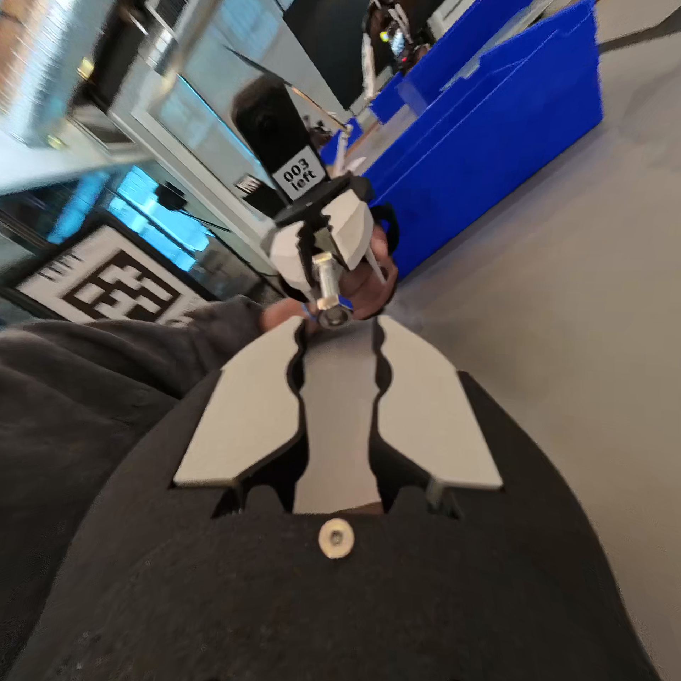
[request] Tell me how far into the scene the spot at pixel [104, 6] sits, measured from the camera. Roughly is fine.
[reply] 231 cm
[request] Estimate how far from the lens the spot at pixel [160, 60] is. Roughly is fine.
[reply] 332 cm
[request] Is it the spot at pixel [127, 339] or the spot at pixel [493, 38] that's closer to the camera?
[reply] the spot at pixel [127, 339]
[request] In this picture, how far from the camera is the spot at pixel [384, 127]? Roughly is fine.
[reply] 130 cm
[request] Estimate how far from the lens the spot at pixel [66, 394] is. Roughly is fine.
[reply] 32 cm
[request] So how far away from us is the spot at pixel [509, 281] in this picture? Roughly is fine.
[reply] 25 cm
